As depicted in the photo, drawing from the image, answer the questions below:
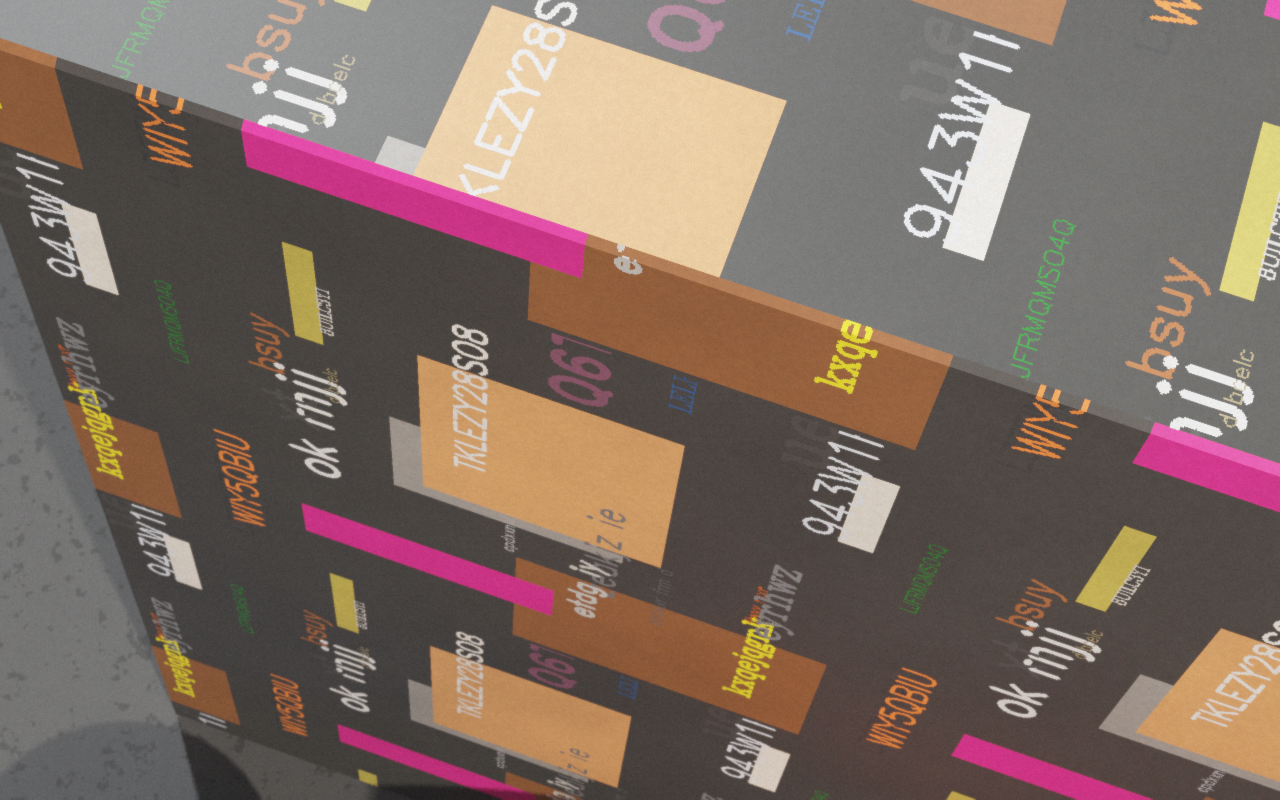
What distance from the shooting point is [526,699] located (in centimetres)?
32.5

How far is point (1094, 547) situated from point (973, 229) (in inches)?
1.46

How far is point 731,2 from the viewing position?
0.727 feet

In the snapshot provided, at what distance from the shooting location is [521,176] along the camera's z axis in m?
0.211

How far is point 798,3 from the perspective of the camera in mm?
222

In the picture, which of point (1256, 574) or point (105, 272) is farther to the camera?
point (105, 272)

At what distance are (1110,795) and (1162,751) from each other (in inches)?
0.76

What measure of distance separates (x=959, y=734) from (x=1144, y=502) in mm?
74

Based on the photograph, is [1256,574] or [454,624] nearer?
[1256,574]

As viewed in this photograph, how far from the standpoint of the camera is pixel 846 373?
0.213 m

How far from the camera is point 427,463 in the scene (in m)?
0.264

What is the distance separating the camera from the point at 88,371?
10.82 inches

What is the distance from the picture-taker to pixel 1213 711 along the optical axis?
0.251 metres

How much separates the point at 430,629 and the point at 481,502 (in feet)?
0.162

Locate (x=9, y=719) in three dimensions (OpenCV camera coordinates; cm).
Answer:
(-10.9, 5.5, 39.3)

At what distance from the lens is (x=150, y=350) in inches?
10.36

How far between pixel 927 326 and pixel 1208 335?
0.086 ft

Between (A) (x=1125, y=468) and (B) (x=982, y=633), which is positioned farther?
(B) (x=982, y=633)

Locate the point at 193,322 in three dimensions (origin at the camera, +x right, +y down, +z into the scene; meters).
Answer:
(-0.050, -0.009, 0.252)

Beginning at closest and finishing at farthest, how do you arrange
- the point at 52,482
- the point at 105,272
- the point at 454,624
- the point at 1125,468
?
the point at 1125,468
the point at 105,272
the point at 454,624
the point at 52,482

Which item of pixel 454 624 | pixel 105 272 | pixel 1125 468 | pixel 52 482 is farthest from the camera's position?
pixel 52 482

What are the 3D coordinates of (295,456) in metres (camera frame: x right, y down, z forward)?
(-0.042, 0.007, 0.276)

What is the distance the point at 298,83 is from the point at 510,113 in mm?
20
